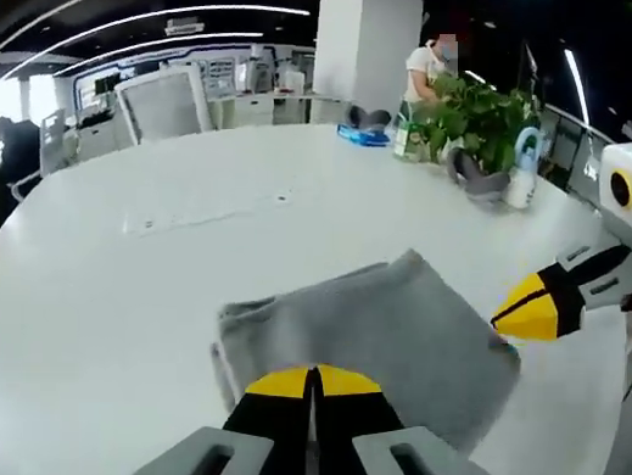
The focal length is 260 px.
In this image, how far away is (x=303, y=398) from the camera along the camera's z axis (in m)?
0.079

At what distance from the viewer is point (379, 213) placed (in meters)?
0.381

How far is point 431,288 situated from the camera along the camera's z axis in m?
0.194

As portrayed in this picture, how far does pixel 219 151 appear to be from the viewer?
23.08 inches

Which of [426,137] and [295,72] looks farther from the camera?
[295,72]

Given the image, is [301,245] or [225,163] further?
[225,163]

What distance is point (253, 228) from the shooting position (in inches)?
12.57

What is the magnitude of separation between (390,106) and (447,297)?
3.445m

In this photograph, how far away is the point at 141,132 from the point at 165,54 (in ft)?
18.597

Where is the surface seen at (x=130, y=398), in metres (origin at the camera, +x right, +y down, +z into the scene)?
(-0.137, 0.115, 0.124)

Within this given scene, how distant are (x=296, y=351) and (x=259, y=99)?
2.588 m

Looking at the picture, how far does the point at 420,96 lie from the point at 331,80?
222.9 centimetres

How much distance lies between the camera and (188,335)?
0.596ft

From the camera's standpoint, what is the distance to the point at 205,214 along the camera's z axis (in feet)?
1.104

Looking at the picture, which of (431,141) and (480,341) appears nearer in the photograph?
(480,341)

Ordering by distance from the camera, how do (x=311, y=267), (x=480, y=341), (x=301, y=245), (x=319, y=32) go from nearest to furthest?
(x=480, y=341)
(x=311, y=267)
(x=301, y=245)
(x=319, y=32)

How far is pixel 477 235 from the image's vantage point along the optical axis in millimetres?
364

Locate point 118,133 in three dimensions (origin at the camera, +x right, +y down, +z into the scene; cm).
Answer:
(-146.9, -79.4, 138.6)

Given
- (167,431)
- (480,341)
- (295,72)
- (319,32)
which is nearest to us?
(167,431)

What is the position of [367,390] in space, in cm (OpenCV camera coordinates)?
(1.8, 5.5, 8.0)

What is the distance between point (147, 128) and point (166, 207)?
0.884 metres

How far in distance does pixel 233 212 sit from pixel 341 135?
0.587 meters

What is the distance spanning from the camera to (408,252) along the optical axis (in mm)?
223
